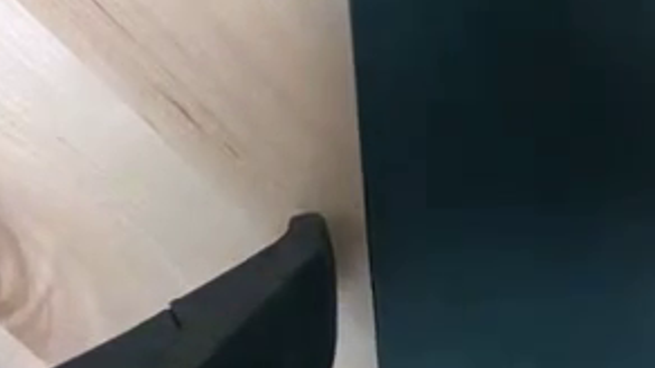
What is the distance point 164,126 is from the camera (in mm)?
107

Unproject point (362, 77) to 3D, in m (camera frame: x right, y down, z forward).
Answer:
(0.005, -0.013, 0.092)

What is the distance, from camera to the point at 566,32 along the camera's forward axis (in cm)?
8.4

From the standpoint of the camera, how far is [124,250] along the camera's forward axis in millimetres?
116

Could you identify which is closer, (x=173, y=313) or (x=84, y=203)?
(x=173, y=313)

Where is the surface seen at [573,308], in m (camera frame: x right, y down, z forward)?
(0.034, 0.017, 0.097)

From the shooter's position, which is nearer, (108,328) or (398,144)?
(398,144)

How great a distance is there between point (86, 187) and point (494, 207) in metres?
0.059

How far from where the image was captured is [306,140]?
4.08 inches

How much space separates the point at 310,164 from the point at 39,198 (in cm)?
4.0

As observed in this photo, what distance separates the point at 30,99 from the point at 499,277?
6.9 centimetres

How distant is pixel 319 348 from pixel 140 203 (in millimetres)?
36

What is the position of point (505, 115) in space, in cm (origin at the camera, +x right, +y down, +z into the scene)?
(2.3, -0.9, 8.9)

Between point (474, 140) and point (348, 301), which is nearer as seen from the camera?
point (474, 140)

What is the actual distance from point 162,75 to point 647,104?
0.213 feet

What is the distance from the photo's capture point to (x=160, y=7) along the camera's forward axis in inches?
3.95

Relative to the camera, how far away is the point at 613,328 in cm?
9.8

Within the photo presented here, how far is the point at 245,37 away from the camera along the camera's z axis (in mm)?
100

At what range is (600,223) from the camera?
3.63 inches

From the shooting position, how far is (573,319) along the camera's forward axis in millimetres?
98
